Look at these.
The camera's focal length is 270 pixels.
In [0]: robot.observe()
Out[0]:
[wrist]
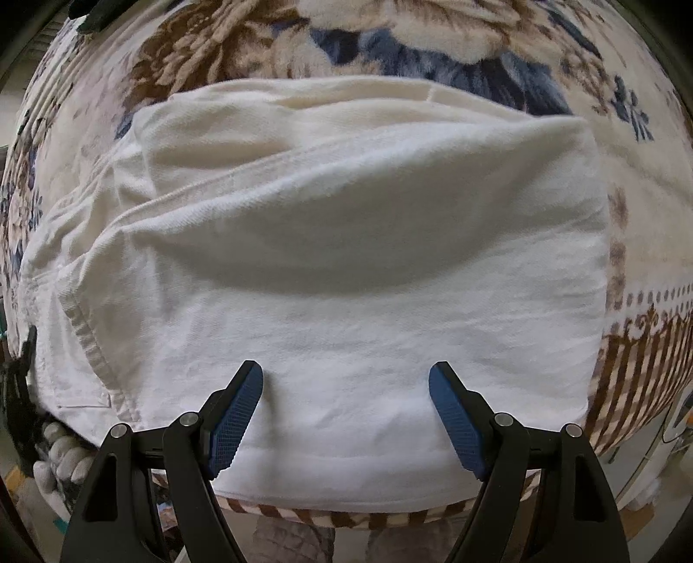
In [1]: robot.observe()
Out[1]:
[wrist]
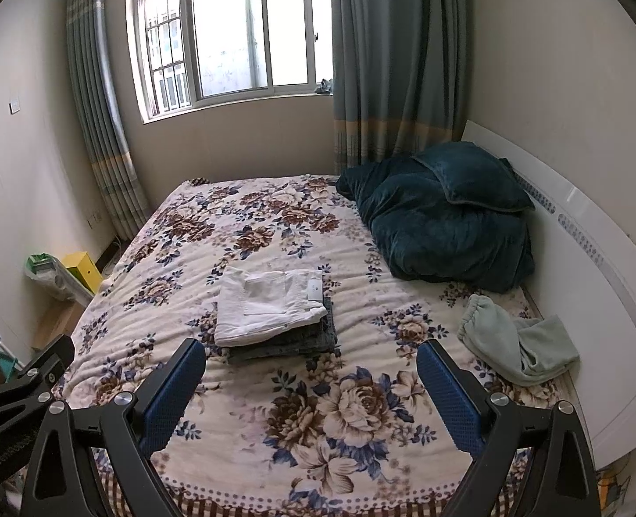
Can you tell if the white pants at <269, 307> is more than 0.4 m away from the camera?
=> Yes
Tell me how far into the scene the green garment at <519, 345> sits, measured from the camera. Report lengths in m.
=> About 0.615 m
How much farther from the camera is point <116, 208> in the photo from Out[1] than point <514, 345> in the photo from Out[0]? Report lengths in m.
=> 1.667 m
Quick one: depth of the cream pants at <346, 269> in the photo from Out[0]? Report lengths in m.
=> About 0.123 m
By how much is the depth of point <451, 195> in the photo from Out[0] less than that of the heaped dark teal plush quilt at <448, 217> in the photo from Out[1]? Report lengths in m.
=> 0.760 m
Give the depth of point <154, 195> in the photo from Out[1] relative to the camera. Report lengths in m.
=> About 1.923 m
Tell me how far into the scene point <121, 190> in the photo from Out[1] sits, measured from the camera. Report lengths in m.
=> About 1.709 m
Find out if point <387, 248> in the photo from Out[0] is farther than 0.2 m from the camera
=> No
